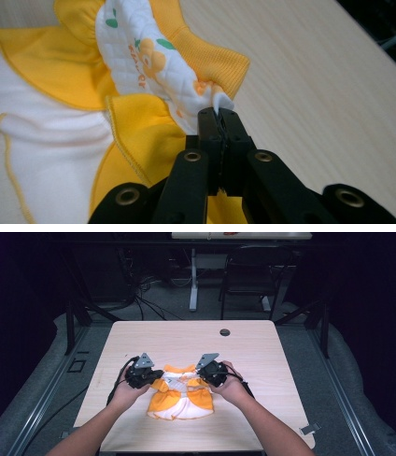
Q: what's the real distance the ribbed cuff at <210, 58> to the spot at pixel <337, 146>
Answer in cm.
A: ~22.1 centimeters.
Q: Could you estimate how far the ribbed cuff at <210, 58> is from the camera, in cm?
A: ~9.8 centimeters.
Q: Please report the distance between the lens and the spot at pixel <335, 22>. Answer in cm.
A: ~33.5 centimeters.
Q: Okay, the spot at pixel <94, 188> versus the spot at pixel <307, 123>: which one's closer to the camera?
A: The spot at pixel <94, 188>.
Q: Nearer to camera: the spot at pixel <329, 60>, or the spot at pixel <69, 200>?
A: The spot at pixel <69, 200>.
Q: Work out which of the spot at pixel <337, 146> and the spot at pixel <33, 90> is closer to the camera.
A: The spot at pixel <33, 90>.
